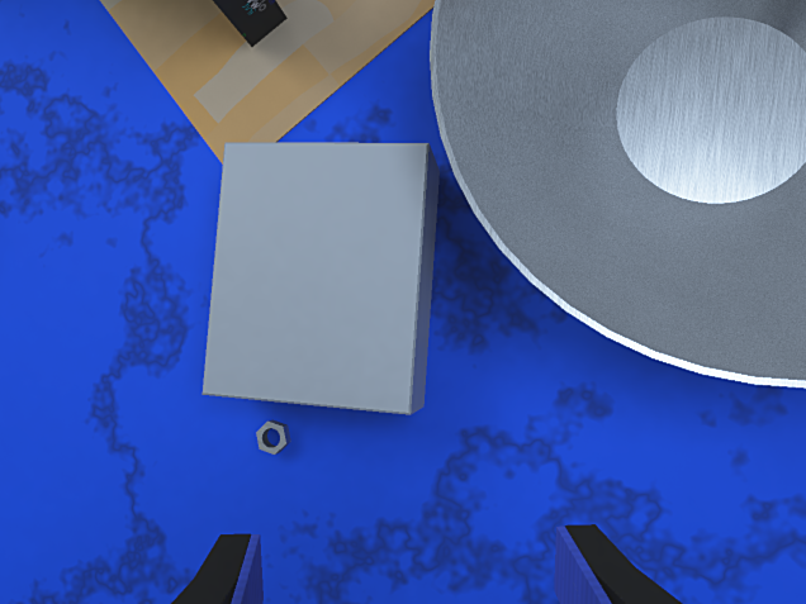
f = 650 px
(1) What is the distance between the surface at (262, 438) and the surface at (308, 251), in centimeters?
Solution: 9cm
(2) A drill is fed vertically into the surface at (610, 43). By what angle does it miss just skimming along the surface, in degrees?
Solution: 46°
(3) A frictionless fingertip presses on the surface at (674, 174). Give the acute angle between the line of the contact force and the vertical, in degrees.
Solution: 0°
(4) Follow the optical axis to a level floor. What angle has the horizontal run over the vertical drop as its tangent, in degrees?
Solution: 10°
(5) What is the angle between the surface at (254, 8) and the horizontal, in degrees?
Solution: 90°
